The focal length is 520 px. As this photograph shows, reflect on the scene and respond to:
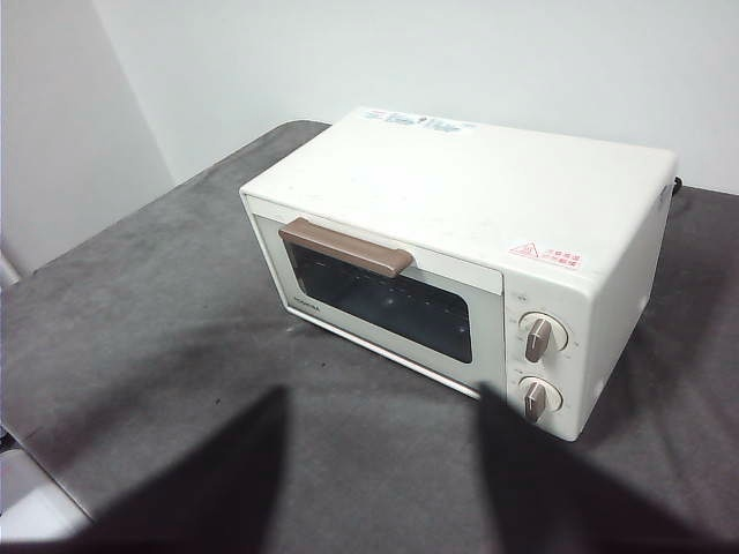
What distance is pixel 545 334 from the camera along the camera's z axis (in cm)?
37.8

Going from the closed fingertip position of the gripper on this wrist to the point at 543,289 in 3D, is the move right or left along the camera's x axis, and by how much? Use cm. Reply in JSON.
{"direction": "right", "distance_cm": 11.4}

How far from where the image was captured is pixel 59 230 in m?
1.52

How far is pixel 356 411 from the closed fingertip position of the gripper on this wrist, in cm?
43.7

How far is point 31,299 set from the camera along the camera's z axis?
796mm

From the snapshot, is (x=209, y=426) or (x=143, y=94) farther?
(x=143, y=94)

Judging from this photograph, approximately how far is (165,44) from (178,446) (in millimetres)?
1118

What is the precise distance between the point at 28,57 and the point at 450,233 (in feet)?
4.60

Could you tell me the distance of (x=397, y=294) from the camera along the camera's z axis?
49.3 centimetres

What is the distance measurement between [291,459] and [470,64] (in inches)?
25.83

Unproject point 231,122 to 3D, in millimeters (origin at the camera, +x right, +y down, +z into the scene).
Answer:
(-380, -395, 1349)

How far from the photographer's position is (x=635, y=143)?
0.76 metres

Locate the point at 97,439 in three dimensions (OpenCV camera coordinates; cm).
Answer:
(-30.7, 17.9, 57.1)

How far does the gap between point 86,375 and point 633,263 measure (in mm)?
627

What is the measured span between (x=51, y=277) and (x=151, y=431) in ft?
1.37

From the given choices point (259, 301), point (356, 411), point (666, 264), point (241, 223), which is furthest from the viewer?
point (241, 223)

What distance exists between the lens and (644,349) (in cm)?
54.7

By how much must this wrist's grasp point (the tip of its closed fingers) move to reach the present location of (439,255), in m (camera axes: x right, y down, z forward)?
(0.047, -0.045, 0.288)

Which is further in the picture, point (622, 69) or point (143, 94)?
point (143, 94)

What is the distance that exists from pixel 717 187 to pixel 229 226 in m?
0.74

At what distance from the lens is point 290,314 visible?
67.7 centimetres

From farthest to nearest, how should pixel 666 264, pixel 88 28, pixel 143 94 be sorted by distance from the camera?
pixel 143 94 → pixel 88 28 → pixel 666 264

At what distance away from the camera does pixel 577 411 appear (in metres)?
0.42

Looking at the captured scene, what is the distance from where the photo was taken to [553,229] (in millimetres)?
401

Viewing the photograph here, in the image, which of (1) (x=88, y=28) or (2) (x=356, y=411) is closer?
(2) (x=356, y=411)

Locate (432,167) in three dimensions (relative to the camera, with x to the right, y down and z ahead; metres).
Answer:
(0.052, -0.104, 0.504)

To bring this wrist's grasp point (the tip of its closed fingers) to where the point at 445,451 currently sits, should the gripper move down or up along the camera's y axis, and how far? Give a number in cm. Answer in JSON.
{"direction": "down", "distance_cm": 13.8}
